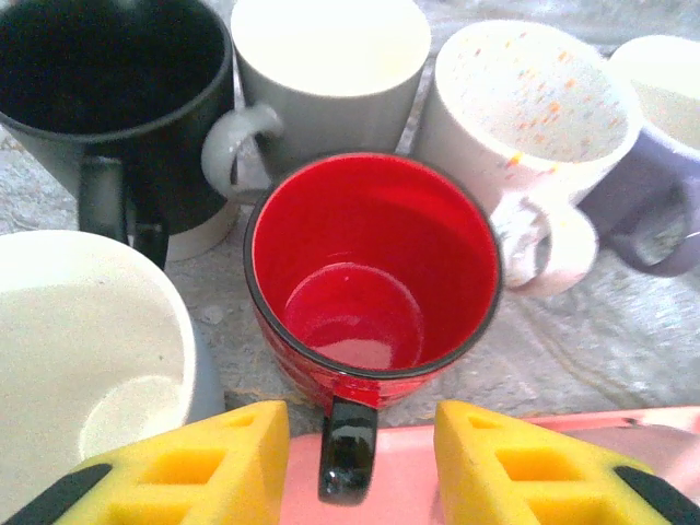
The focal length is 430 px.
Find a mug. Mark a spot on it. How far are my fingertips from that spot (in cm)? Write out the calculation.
Where the fingertips would meet: at (361, 424), depth ≈ 9.3 cm
Mug: at (528, 119), depth ≈ 22.4 cm
Forward = object depth - fingertip depth = 22.4 - 9.3 = 13.1 cm
Right of the fingertips ≈ 9.0 cm
Down from the fingertips ≈ -11.1 cm
Total distance = √(forward² + right² + down²) = √(13.1² + 9.0² + (-11.1)²) = 19.4 cm
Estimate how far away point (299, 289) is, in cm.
20.9
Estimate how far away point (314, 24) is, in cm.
17.6
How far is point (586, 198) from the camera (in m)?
0.234
